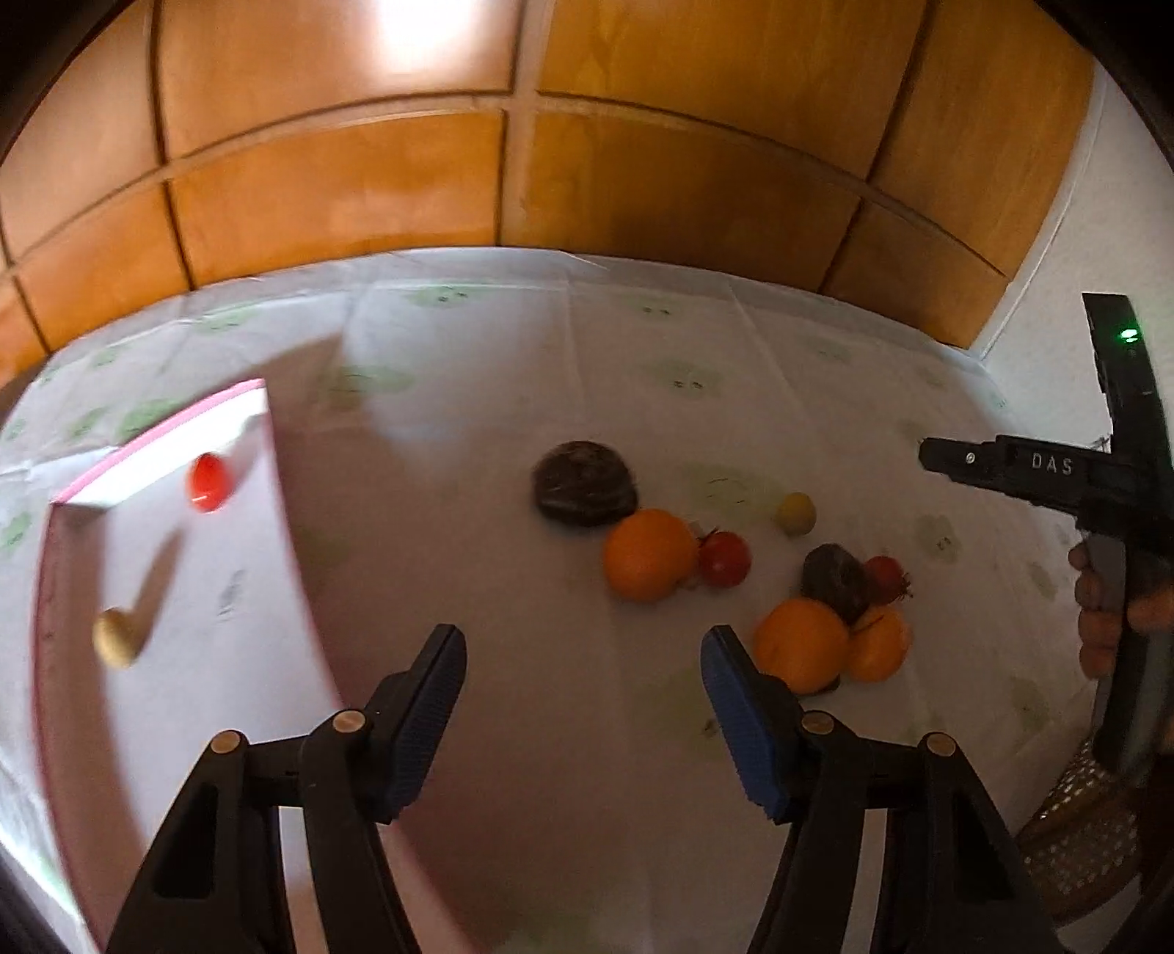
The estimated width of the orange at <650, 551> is 40 mm.
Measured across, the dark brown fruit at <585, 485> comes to 47 mm.
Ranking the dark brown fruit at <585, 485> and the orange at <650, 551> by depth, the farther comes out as the dark brown fruit.
